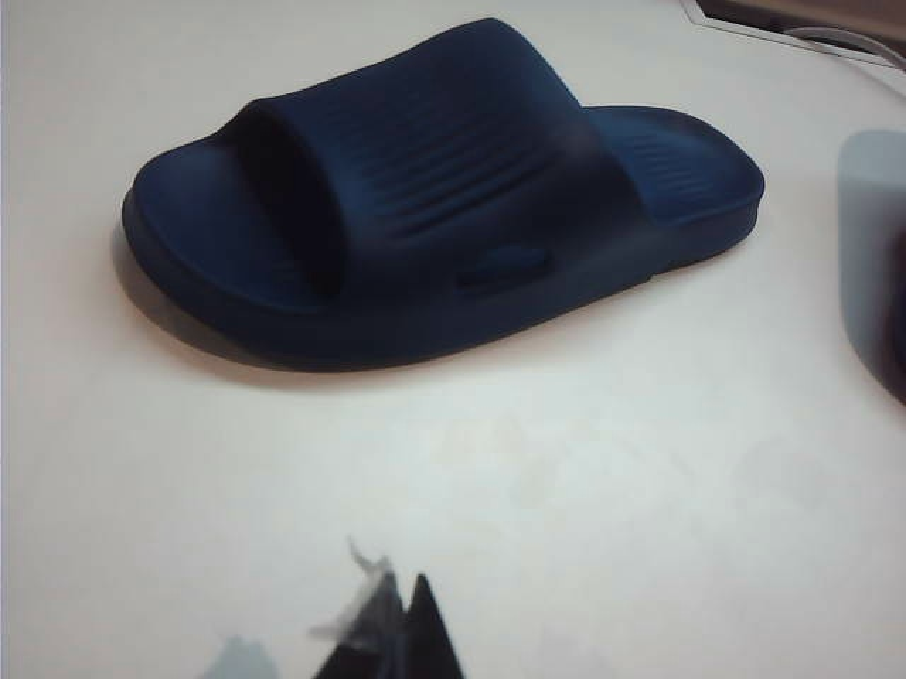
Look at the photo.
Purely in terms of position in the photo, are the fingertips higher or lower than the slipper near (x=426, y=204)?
lower
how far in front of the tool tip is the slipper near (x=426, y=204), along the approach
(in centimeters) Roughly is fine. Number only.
13
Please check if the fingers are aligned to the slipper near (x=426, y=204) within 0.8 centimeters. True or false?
false
